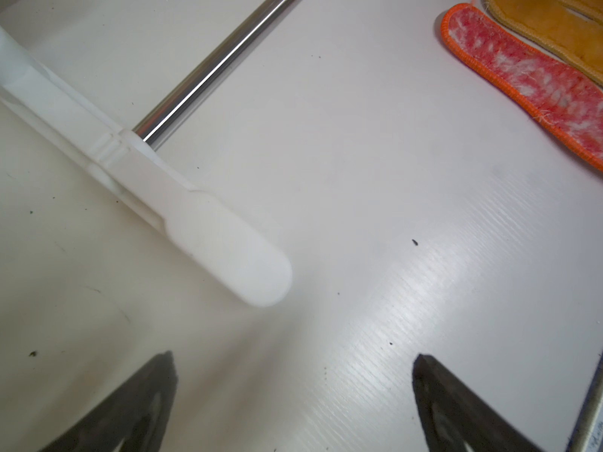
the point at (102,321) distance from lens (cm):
15
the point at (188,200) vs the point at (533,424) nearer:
point at (188,200)
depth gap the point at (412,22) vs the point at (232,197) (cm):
6
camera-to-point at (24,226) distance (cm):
16
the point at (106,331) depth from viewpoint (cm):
15
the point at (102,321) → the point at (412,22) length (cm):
34
